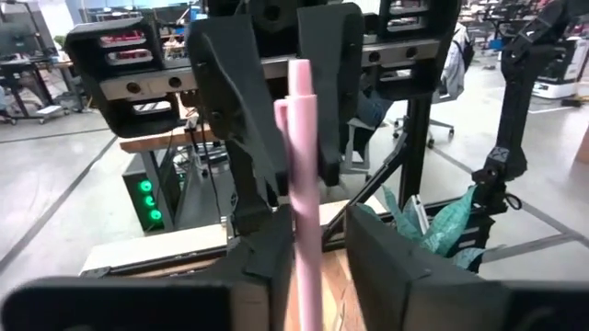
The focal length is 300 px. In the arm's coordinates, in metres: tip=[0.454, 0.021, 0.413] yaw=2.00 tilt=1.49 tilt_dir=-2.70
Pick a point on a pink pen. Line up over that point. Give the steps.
Pink pen: pixel (305, 184)
Spot straight below the gripper: (324, 220)
Offset right in the picture ≈ -0.006 m
Offset up in the picture ≈ -0.003 m
Picture right, in the arm's axes = (cos(yaw), sin(yaw)) = (cos(2.00), sin(2.00)) = (-0.416, 0.909)
Picture up, in the arm's axes = (-sin(yaw), cos(yaw)) = (-0.909, -0.416)
Move = offset right * picture right + offset up * picture up = -0.006 * (-0.416, 0.909) + (-0.003) * (-0.909, -0.416) = (0.005, -0.004) m
Goal = tip + move = (0.454, 0.021) + (0.005, -0.004) = (0.459, 0.017) m
Distance to move = sqrt(0.005^2 + (-0.004)^2) = 0.006 m
Lined up to begin with (within 0.02 m)? 0.006 < 0.02, so yes
